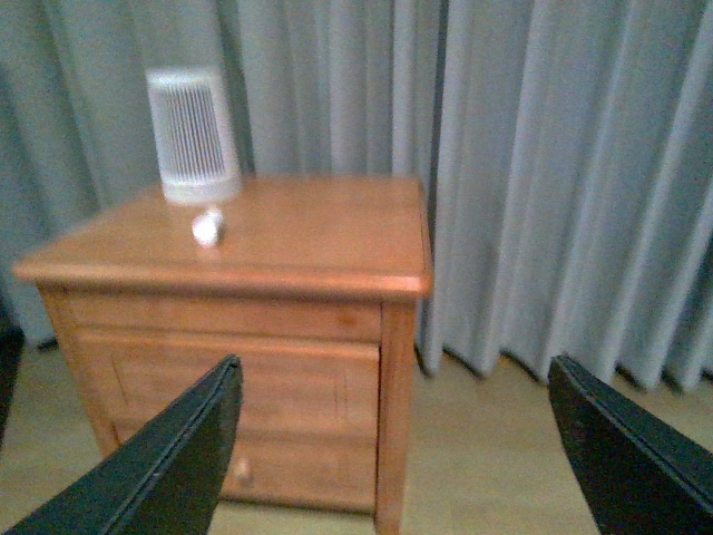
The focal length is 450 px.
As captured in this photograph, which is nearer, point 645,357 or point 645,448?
point 645,448

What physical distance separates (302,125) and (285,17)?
0.188m

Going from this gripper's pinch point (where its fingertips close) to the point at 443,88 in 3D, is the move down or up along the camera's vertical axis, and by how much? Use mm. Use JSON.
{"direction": "up", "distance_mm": 345}

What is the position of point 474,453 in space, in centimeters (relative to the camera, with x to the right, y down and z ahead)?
(21.4, 32.9, 80.5)

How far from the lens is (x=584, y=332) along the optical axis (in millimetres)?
1024

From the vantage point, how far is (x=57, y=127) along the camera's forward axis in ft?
2.891

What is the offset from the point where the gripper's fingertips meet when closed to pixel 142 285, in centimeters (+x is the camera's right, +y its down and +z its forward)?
(-26.1, -0.7, 42.0)

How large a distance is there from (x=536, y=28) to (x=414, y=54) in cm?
20.0

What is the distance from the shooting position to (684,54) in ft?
2.340

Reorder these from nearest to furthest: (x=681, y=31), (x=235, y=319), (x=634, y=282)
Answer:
(x=235, y=319), (x=681, y=31), (x=634, y=282)

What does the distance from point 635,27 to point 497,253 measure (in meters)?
0.456

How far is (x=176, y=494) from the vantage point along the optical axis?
0.072 m

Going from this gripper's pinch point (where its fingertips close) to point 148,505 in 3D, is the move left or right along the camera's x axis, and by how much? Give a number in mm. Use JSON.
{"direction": "left", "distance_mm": 38}

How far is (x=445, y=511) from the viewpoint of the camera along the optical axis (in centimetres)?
70.7

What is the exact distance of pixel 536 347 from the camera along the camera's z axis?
3.398 feet

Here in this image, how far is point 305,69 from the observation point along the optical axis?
82.3cm

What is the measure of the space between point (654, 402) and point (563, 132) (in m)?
0.594

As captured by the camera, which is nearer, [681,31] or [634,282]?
[681,31]

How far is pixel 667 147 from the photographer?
772 millimetres

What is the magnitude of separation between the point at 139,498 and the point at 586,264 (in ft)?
3.342

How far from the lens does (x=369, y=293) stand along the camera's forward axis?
1.605 feet

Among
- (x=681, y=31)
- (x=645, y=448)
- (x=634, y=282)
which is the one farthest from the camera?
(x=634, y=282)

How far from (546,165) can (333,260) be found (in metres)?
0.560

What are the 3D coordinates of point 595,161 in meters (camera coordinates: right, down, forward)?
(0.433, -0.203, 0.799)

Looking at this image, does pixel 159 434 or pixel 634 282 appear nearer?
pixel 159 434

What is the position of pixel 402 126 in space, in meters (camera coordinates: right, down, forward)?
(0.082, -0.263, 0.797)

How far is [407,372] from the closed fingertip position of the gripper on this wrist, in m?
0.457
